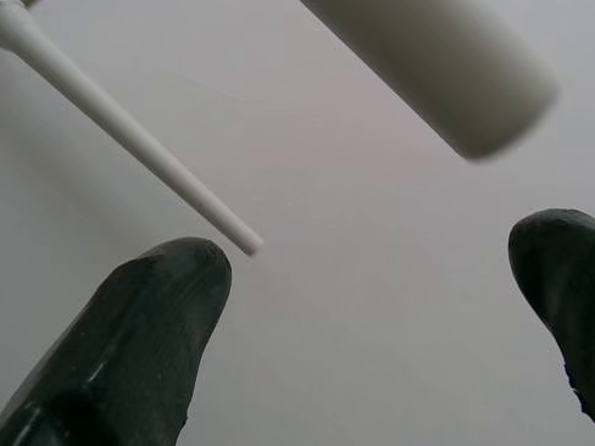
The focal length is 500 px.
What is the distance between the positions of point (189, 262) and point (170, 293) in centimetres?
1.0

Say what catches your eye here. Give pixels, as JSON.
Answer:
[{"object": "top leg", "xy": [421, 23]}]

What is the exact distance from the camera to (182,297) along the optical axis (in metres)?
0.077

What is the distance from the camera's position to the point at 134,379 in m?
0.064

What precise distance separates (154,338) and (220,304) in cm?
3.0

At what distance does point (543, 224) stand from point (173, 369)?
0.228 ft

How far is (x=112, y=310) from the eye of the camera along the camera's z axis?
6.6 cm

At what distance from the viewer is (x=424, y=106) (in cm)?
11.8

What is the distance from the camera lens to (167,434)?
7.4 cm

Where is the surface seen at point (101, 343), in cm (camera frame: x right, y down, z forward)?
(-2.4, 1.5, 6.2)

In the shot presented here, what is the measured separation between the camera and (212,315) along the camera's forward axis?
94 mm

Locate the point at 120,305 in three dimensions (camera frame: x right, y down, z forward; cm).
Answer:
(-2.4, 1.1, 6.7)

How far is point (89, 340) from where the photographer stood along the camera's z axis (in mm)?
62

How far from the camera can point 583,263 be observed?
2.97 inches

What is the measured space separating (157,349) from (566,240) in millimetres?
67
